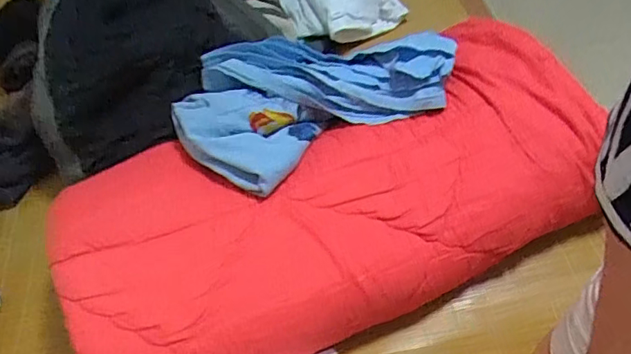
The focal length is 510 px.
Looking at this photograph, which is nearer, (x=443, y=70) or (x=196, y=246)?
(x=196, y=246)

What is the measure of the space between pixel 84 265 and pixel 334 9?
0.729 metres

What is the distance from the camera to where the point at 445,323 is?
2.563 ft

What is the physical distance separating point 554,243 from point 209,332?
1.830 ft

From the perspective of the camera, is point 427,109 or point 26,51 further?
point 26,51

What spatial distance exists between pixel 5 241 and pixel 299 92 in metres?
0.618

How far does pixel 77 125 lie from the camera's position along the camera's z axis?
83.3 centimetres

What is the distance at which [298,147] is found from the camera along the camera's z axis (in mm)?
806

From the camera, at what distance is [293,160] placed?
0.802 m

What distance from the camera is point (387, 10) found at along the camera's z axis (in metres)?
1.252

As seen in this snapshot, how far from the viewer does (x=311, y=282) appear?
26.54 inches

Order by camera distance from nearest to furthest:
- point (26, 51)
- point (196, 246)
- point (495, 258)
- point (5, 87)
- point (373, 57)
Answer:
point (196, 246) → point (495, 258) → point (373, 57) → point (26, 51) → point (5, 87)

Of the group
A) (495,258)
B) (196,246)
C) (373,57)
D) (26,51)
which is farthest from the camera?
(26,51)

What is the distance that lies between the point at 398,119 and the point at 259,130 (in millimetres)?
230

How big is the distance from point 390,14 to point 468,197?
2.238ft

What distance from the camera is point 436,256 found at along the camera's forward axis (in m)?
0.717

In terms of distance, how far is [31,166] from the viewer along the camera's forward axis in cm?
97.9

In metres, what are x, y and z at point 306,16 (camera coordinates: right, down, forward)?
(-0.019, -0.360, 1.142)

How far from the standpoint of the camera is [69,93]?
90.1cm

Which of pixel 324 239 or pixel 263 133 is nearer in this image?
pixel 324 239

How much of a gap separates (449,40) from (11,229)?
2.867ft

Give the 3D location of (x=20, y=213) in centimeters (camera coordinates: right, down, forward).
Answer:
(-56.1, 6.9, 96.6)

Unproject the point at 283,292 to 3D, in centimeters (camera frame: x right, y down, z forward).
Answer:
(-4.2, 15.2, 66.4)
